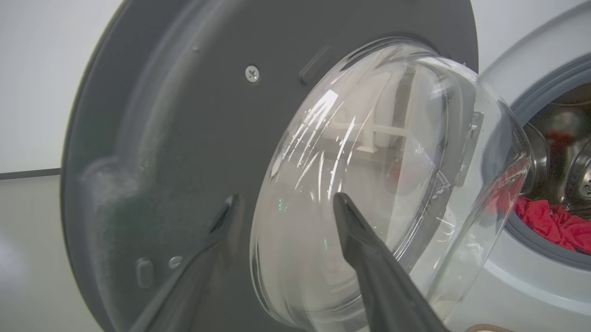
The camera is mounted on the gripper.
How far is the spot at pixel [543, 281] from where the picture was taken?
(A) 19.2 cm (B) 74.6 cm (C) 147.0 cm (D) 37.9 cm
D
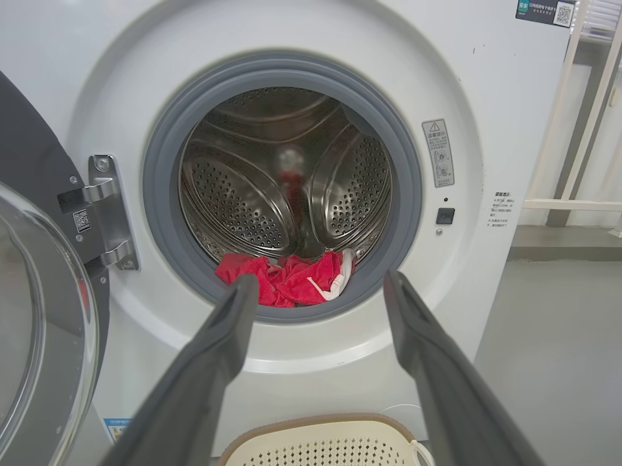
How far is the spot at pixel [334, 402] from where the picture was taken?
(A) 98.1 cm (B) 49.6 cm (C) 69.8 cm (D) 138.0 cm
B
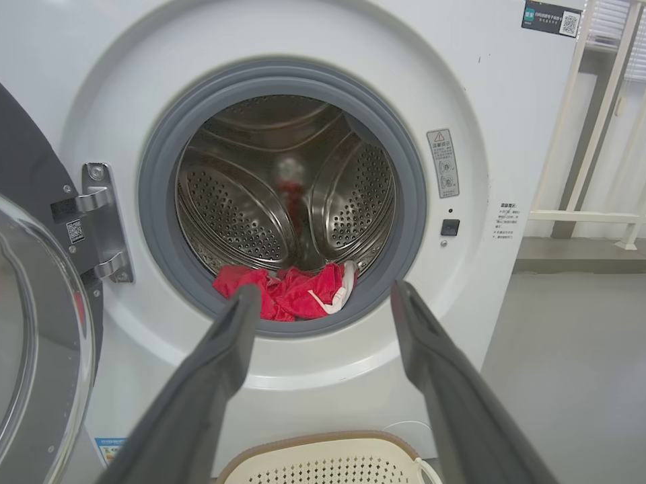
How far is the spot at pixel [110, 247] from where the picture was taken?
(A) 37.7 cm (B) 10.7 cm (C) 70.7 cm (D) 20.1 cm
A
